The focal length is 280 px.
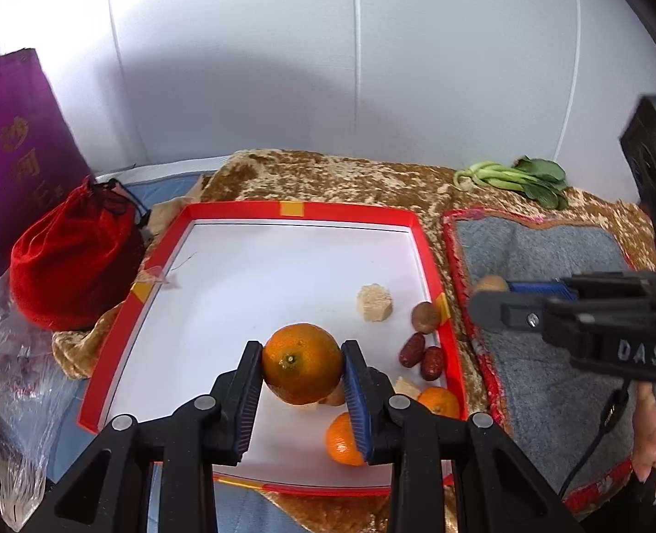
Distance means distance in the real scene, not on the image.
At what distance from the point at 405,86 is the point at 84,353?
0.50 metres

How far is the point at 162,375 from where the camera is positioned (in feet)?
0.58

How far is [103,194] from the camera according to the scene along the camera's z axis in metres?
0.22

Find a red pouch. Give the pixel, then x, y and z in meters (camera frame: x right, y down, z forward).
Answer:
(76, 268), at (-0.218, -0.001, 0.175)

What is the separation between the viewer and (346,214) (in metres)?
0.31

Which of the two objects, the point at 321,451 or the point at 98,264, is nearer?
the point at 321,451

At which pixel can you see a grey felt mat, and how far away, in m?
[541,259], 0.285 m

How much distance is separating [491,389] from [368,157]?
380 mm

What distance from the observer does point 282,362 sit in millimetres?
101

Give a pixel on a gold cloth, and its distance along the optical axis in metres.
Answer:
(338,180), 0.379 metres

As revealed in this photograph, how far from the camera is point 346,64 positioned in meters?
0.33

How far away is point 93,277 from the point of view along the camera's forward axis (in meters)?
0.18

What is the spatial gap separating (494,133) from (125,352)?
1.866 feet

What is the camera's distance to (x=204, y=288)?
242 millimetres

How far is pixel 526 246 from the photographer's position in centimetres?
29.8

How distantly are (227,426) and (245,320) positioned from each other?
157 millimetres

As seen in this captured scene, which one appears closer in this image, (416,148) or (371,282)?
(371,282)

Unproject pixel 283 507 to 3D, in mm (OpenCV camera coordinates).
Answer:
(-23, 144, 122)

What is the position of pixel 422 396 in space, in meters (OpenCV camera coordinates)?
(0.062, 0.081, 0.160)

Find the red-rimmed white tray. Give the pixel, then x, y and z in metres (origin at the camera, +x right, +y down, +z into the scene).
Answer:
(242, 208), at (-0.095, -0.066, 0.302)

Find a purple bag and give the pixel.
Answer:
[7,148]

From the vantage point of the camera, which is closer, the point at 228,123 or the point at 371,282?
the point at 371,282

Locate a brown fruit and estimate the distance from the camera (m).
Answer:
[426,316], 0.212 m
